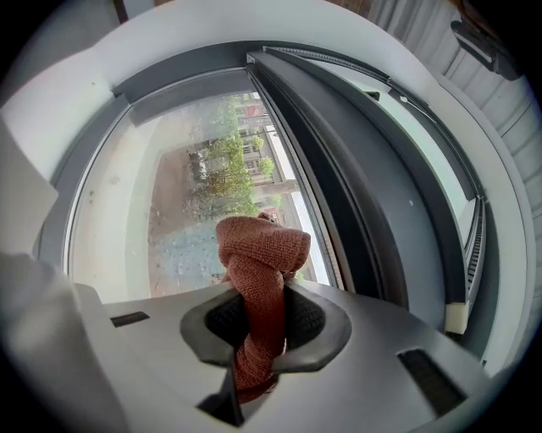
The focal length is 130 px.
<question>For this image, determine the depth of point 273,97. Roughly is fine.</question>
<answer>0.20 m</answer>
<question>What's the distance from my viewpoint to point 365,112? Roughly is fine.</question>
<answer>0.11 m</answer>
<question>i need the depth for the bunched reddish cloth seen at 258,271
Roughly is fine.</question>
<answer>0.08 m</answer>
<question>depth from camera for point 272,278
Roughly is fine.</question>
<answer>0.08 m</answer>
<question>How far is point 302,313 from me, looking through this camera? Roughly is fine.</question>
<answer>0.07 m</answer>
<question>Distance of point 324,196 from the lens? Roughly is fine.</question>
<answer>0.13 m</answer>
